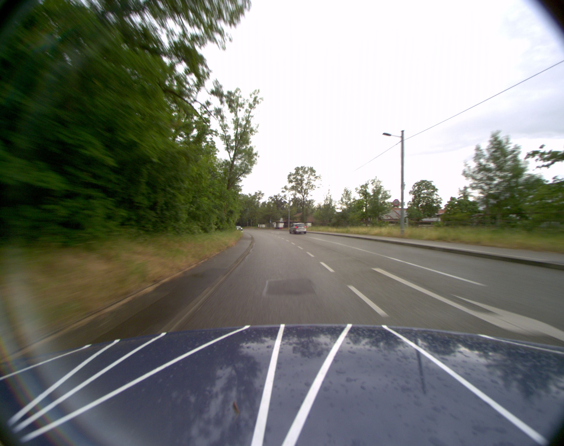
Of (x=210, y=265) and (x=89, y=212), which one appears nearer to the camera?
(x=89, y=212)

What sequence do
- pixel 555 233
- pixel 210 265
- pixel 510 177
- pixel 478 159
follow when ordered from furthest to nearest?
pixel 478 159
pixel 510 177
pixel 555 233
pixel 210 265

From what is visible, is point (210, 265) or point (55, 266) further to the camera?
point (210, 265)

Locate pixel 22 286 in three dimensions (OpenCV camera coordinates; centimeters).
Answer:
(-427, 99, 324)

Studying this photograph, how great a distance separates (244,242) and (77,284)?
13.3 meters

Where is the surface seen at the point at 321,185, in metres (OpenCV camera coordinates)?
(10.08, -10.48, 52.73)

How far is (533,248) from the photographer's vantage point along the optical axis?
28.0ft

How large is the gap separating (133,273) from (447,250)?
11.9 meters

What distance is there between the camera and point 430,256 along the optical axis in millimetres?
8489

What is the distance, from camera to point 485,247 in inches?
395

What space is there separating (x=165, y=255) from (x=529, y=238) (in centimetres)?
1777

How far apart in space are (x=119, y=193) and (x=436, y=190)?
62886 millimetres

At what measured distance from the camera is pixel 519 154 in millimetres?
14426

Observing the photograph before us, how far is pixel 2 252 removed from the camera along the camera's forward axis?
401 cm

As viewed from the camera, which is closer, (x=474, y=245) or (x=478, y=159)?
(x=474, y=245)

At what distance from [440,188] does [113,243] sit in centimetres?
6409

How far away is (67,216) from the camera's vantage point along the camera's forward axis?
453cm

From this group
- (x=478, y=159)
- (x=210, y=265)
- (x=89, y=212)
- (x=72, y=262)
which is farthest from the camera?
(x=478, y=159)

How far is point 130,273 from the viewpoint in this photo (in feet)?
13.9

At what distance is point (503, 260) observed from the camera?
6.84 m

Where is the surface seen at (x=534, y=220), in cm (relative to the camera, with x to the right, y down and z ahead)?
(1504, -25, 1183)

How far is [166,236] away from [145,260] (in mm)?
3284

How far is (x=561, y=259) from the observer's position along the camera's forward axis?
718 centimetres
